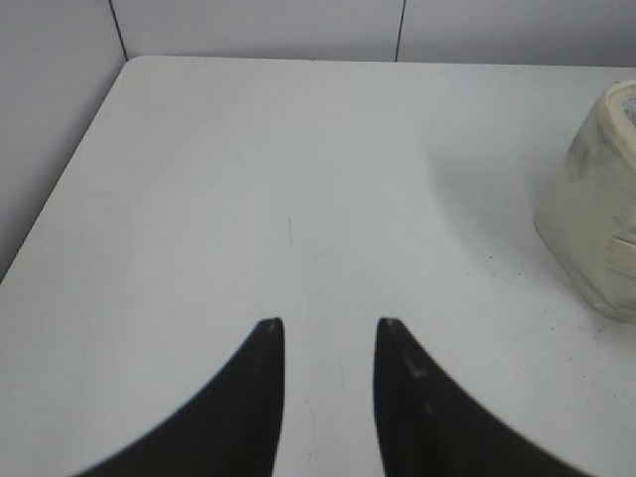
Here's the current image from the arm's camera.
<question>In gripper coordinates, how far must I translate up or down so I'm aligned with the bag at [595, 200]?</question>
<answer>0.048 meters down</answer>
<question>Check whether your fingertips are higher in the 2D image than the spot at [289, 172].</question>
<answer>no</answer>
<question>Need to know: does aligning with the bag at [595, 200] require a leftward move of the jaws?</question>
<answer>no</answer>
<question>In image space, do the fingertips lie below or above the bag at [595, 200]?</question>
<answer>below</answer>
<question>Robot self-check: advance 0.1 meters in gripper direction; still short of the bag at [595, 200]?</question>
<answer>yes</answer>
